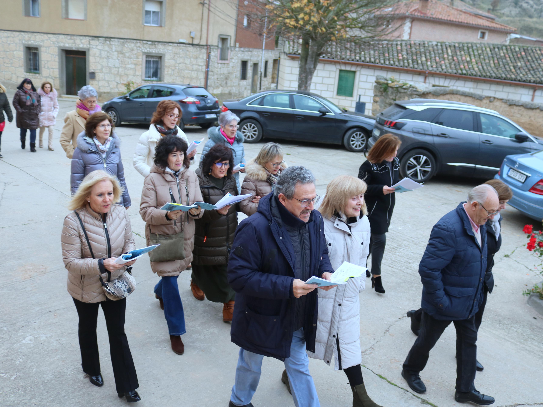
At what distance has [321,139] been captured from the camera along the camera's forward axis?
13.8 metres

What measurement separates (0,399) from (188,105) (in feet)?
39.0

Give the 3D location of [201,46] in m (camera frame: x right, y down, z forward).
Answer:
(-3.63, -8.22, 25.33)

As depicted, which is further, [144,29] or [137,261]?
[144,29]

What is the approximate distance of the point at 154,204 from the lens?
160 inches

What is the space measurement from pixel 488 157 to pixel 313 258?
29.2 feet

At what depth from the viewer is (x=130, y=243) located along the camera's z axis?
135 inches

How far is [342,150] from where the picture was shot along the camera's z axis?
46.1 ft

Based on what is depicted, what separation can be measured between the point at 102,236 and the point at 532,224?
8245mm

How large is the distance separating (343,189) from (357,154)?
1040cm

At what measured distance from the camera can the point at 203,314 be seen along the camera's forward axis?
478 cm

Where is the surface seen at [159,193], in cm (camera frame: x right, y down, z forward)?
(-94, -9, 409)

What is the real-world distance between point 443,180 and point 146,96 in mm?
9318

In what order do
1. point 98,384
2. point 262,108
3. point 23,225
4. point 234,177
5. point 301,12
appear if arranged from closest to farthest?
1. point 98,384
2. point 234,177
3. point 23,225
4. point 262,108
5. point 301,12

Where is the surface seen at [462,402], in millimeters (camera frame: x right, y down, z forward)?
(1518, 1580, 3823)

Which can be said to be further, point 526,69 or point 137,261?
point 526,69

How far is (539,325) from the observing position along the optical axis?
5.27 m

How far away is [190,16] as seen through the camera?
24.4 m

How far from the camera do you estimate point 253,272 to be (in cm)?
290

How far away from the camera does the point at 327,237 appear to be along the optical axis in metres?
3.45

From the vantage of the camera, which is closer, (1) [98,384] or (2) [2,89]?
(1) [98,384]

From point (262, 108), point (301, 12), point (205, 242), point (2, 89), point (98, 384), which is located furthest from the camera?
point (301, 12)

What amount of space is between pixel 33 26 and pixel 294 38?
12.5 metres
